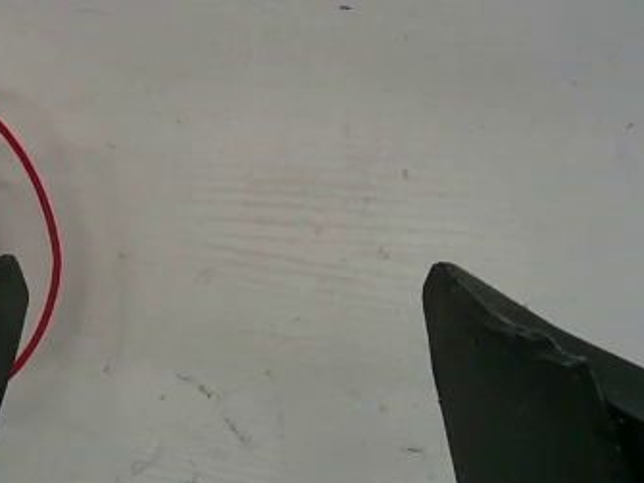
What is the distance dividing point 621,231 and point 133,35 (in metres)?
0.208

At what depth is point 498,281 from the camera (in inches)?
11.44

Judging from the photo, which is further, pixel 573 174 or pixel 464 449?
pixel 573 174

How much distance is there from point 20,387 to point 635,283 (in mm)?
236

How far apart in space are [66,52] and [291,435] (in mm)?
179

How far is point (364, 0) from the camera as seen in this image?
12.06 inches

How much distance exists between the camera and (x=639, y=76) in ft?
0.990

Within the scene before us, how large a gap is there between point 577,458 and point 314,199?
21.5 cm

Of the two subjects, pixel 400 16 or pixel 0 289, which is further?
pixel 400 16

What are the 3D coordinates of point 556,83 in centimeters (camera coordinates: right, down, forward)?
(9.2, -6.2, 30.1)

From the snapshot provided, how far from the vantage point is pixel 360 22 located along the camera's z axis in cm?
30.5

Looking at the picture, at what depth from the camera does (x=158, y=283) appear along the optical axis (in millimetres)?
291

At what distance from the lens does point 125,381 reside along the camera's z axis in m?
0.286

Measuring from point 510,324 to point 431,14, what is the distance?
22.0 centimetres

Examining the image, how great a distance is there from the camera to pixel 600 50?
0.995 feet

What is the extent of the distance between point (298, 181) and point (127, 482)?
13.1 centimetres

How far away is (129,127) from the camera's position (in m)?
0.299

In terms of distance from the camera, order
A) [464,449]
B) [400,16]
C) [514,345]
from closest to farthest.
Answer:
1. [514,345]
2. [464,449]
3. [400,16]

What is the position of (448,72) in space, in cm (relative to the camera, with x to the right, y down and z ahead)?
(5.0, -6.8, 30.2)

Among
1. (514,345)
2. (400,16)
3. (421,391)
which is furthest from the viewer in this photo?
(400,16)

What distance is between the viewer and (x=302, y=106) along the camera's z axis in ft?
0.985

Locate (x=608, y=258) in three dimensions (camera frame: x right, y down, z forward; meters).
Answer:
(0.106, 0.006, 0.292)
